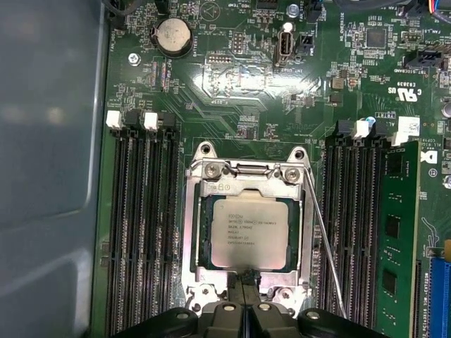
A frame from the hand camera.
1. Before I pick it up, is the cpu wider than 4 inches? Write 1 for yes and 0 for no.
0
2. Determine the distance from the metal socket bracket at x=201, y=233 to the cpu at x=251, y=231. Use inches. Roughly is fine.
Approximately 1 inch.
